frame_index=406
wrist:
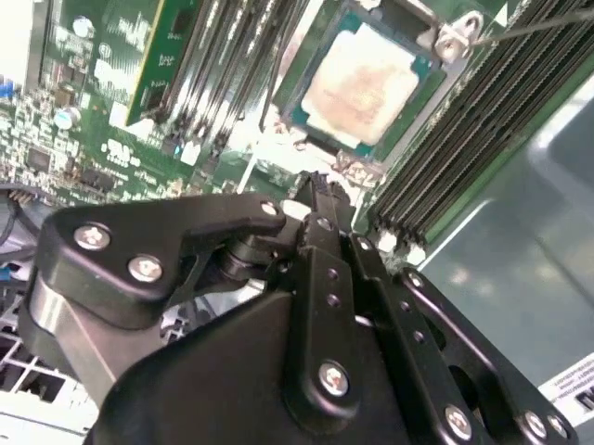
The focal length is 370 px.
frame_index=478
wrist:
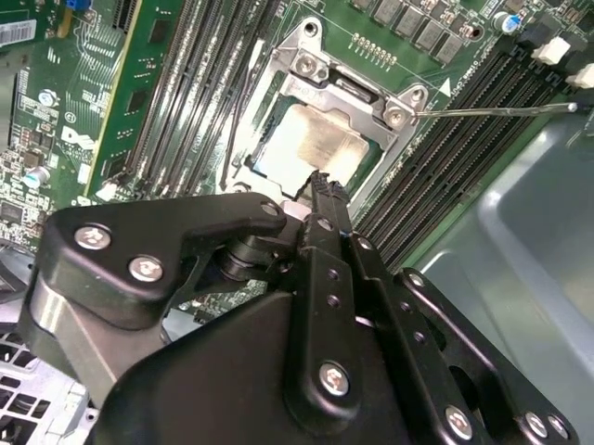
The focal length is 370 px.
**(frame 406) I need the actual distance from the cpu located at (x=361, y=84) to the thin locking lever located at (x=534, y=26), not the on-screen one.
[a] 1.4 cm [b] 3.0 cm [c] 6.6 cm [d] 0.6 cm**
c

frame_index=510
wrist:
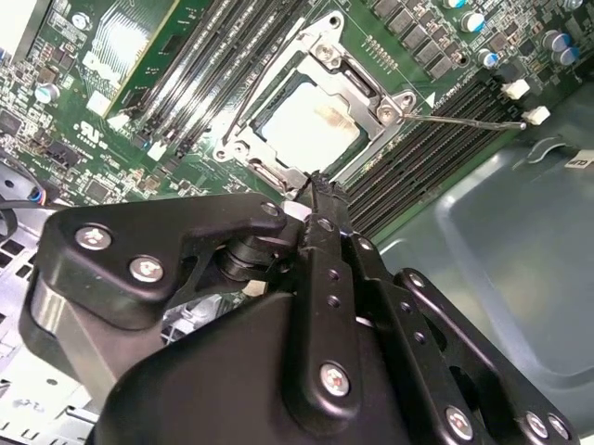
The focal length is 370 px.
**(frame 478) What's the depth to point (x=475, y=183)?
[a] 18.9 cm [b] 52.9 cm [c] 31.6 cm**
a

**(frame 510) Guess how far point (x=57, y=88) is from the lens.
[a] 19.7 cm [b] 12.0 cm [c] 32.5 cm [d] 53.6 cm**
a

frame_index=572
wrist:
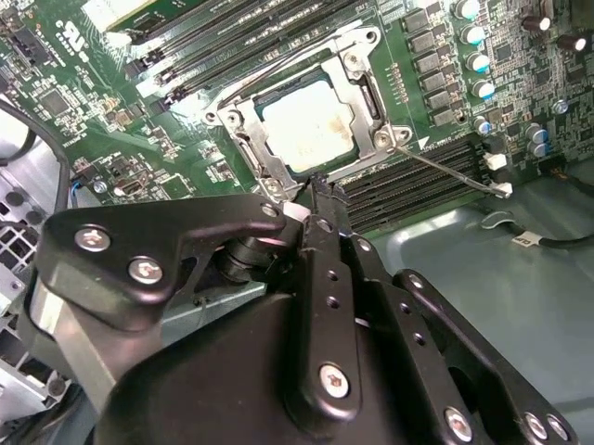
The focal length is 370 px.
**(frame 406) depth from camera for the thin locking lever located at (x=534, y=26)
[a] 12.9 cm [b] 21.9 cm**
a

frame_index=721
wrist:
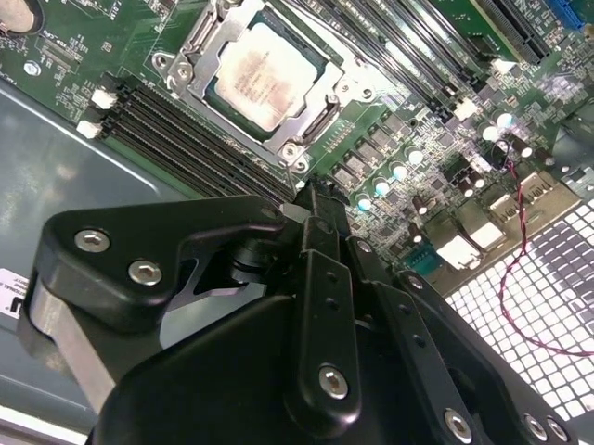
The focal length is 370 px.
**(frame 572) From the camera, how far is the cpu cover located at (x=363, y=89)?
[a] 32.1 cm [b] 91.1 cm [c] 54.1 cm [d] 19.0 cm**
d

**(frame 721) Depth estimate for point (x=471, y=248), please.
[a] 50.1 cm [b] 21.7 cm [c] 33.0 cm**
b

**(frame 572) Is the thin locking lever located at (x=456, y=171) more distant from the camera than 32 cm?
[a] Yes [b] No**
b

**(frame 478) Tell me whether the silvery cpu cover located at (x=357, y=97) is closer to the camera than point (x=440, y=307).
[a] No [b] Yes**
a

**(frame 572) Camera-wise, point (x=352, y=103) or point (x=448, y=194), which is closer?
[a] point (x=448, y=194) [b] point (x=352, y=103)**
b

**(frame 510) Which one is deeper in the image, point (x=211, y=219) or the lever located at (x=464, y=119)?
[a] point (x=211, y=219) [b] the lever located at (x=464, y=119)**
b

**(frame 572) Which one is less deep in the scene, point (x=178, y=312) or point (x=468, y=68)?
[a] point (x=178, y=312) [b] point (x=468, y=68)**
b

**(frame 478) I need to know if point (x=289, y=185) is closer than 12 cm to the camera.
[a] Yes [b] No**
b

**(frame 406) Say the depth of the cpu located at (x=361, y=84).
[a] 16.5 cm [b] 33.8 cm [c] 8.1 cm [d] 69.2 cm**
a

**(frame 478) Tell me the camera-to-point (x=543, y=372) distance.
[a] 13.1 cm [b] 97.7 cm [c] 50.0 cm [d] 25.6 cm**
a

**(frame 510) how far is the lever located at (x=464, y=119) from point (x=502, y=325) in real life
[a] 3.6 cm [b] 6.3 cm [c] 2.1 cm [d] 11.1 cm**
d

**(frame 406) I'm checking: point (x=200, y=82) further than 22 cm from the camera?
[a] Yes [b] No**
b

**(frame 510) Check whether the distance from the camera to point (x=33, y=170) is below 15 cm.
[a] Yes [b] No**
b

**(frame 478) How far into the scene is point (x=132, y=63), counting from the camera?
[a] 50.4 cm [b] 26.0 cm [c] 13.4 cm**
c

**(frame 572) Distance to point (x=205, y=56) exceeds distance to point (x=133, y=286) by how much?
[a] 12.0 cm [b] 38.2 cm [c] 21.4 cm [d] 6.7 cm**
a

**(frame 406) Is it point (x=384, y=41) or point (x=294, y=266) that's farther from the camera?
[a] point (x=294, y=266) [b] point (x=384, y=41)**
b

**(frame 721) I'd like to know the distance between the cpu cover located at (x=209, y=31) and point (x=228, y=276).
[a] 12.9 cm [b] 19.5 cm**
a

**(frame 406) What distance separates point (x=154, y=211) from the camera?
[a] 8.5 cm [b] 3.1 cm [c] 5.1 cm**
a

